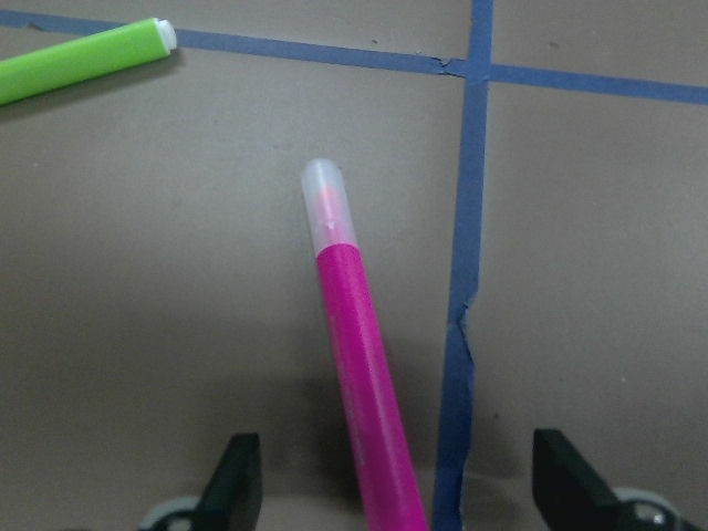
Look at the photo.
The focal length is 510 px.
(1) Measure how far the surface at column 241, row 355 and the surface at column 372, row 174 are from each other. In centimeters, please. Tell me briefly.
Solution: They're about 8.4 centimeters apart.
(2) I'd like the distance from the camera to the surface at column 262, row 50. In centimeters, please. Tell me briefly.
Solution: Maybe 22.6 centimeters.
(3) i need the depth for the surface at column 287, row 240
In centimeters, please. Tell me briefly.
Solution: Looks like 18.8 centimeters.
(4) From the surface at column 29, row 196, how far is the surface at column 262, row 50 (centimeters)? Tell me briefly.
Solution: Estimated: 11.2 centimeters.
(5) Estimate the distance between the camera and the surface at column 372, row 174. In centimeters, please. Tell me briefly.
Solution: That's 19.9 centimeters.
